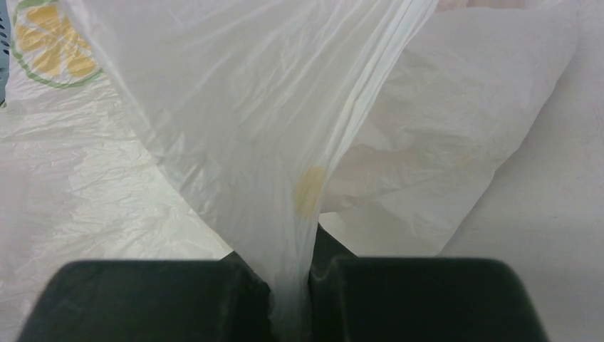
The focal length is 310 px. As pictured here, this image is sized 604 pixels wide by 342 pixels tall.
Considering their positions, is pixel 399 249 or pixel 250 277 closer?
pixel 250 277

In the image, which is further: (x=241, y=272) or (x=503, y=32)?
(x=503, y=32)

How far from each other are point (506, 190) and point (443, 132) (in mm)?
48

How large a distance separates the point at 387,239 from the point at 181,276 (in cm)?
18.2

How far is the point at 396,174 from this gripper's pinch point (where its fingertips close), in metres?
0.08

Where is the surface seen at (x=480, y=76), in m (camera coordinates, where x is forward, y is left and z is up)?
(0.187, -0.110, 0.057)

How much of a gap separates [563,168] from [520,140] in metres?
0.03

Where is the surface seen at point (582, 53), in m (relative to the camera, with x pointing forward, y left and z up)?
(0.167, -0.155, 0.064)

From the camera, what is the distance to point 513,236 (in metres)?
0.17

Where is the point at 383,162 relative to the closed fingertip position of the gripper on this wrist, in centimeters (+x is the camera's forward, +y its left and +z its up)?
(5.0, -5.7, 2.4)

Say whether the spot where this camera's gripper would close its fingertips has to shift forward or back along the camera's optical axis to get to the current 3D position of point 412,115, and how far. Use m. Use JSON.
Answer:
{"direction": "forward", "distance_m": 0.048}

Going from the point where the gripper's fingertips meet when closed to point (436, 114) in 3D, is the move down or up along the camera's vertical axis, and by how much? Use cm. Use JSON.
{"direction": "up", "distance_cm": 5.4}

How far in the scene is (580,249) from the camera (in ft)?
0.52

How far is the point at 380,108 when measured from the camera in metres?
0.20

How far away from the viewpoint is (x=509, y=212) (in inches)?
6.78

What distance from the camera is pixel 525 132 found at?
6.84 inches

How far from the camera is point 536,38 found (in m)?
0.18

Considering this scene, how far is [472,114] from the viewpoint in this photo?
0.19m

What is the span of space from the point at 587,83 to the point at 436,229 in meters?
0.11

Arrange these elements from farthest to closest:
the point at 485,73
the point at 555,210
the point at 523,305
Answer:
the point at 485,73 → the point at 555,210 → the point at 523,305

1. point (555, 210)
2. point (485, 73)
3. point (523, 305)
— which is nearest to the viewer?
point (523, 305)

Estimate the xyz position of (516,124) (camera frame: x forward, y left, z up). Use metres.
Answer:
(0.176, -0.124, 0.027)

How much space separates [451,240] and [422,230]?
17 mm

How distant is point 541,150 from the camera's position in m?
0.17

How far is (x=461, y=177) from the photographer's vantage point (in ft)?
0.61

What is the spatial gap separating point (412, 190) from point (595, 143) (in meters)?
0.09

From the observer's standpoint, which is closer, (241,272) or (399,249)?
(241,272)
